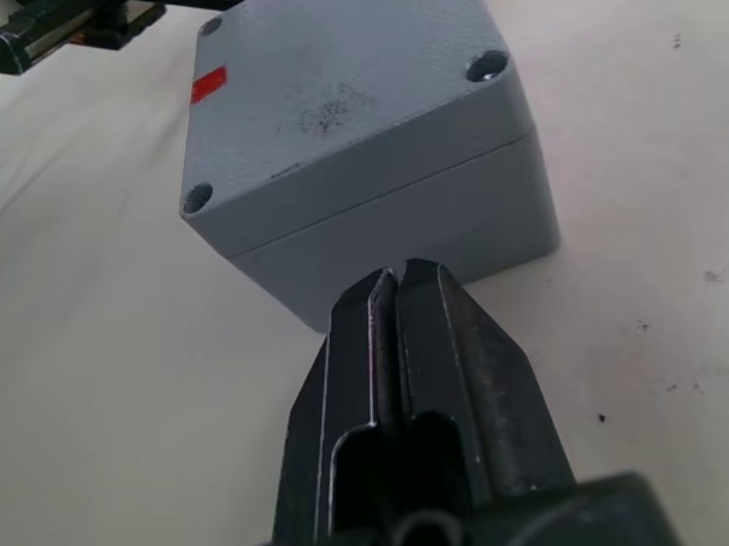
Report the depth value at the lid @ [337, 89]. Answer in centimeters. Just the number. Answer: 10.3
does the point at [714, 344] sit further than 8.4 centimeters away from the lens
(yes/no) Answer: yes
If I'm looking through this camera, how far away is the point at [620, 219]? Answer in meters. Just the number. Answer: 0.131
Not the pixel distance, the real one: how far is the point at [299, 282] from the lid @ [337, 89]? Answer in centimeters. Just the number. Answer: 4.1
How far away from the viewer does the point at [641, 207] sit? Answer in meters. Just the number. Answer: 0.131
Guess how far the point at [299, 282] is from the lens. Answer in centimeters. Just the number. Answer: 12.0
